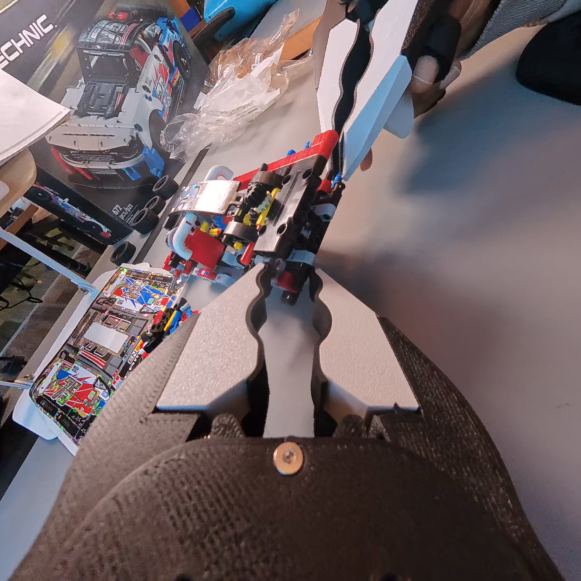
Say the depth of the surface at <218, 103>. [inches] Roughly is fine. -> 15in.
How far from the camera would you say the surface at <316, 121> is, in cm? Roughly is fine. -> 33cm.
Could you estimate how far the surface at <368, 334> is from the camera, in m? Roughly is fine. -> 0.09m.
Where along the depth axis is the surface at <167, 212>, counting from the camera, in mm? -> 432mm.
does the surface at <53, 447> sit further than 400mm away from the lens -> Nope.
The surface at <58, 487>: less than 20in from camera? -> Yep.
